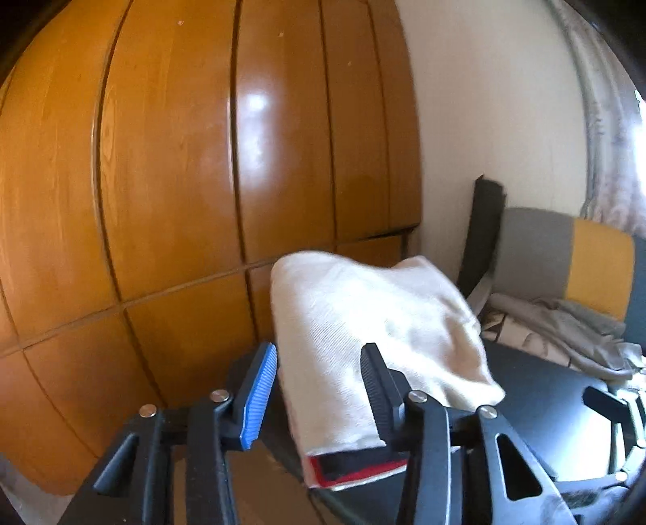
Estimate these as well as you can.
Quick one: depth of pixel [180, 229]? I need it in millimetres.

544 mm.

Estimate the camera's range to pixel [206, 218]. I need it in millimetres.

584 mm.

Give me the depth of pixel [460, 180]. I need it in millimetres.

1078 mm.

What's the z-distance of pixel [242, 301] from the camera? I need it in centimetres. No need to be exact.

73 cm.

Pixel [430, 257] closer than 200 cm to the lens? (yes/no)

Yes.

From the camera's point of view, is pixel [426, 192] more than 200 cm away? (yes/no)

No.

